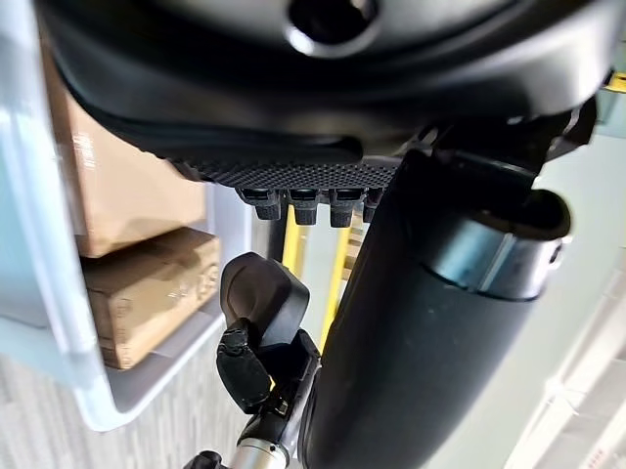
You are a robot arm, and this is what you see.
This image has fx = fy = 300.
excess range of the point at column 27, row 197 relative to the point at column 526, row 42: 0.247 m
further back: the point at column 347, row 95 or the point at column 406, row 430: the point at column 406, row 430
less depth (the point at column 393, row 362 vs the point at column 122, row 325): the point at column 393, row 362
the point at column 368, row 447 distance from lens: 0.093 m
